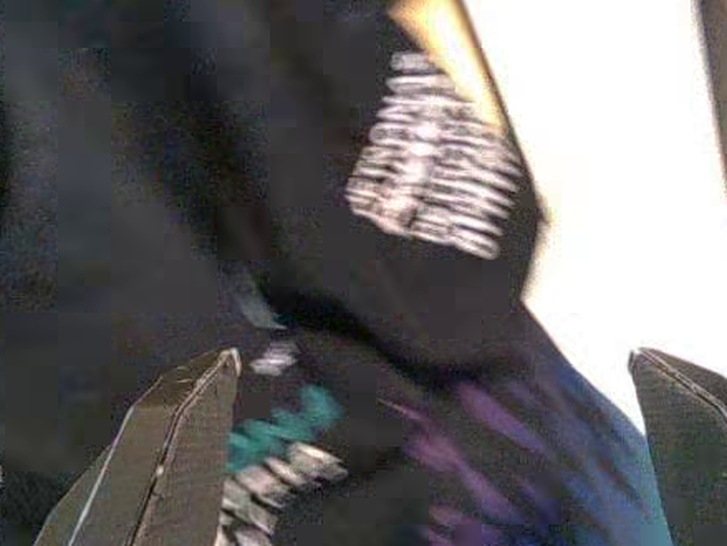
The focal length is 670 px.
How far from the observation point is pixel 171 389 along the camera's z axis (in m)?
0.10

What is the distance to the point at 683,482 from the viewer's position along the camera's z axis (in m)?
0.10

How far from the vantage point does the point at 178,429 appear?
8.6 cm

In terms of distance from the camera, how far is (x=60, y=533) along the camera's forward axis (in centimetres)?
7.5

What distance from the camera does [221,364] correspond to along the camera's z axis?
110 mm

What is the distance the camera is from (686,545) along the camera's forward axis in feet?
0.32

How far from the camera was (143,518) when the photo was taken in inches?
2.95
